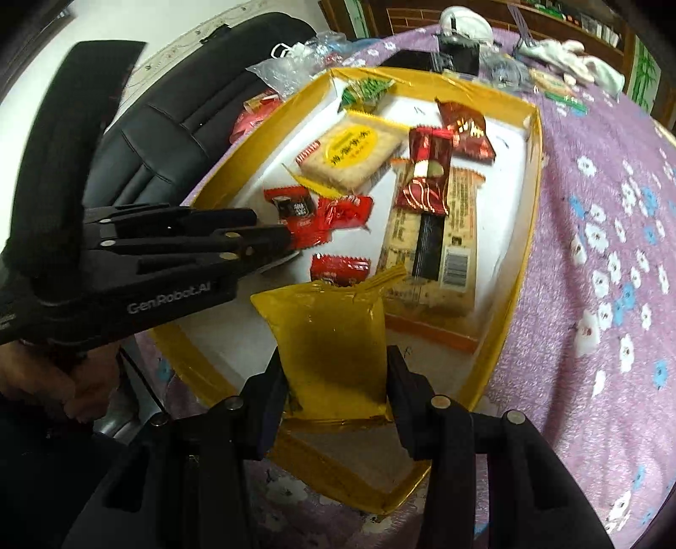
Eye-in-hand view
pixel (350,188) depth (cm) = 17.7
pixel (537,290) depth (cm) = 13.0
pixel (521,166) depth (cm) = 16.3
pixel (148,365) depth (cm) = 18.6
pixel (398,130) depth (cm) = 18.6
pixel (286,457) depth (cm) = 10.4
